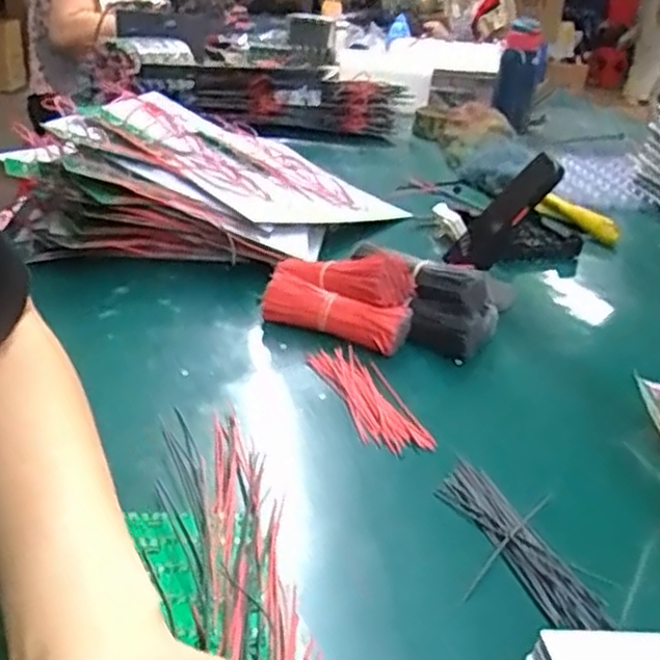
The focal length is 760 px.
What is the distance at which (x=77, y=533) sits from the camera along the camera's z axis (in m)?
0.274

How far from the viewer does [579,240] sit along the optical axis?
903 millimetres

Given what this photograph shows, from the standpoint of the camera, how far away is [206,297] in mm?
691

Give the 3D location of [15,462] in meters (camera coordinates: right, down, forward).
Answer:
(-0.131, 0.055, 0.311)

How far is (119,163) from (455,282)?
32.7 cm

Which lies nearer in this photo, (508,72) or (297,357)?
(297,357)

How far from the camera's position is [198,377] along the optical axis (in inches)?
21.77

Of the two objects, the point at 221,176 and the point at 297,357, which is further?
the point at 221,176

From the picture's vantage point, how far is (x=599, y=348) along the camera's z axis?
0.707m

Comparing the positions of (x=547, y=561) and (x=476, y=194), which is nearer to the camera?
(x=547, y=561)

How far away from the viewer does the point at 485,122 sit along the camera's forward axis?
129.4 centimetres

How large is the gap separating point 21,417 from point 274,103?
1.053m

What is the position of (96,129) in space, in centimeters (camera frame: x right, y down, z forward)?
(-22.3, -19.1, 72.5)

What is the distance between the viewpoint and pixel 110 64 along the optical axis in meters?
1.373

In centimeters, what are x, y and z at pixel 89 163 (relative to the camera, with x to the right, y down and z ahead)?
(-21.4, -14.8, 67.6)

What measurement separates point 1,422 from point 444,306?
0.383 meters

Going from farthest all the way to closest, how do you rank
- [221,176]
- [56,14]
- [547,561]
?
[56,14] > [221,176] > [547,561]

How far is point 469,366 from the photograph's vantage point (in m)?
0.612

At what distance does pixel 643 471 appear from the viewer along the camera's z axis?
542mm

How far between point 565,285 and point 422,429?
408 millimetres

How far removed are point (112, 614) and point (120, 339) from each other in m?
0.363

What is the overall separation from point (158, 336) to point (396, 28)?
226.0 cm

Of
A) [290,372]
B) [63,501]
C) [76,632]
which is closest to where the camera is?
[76,632]
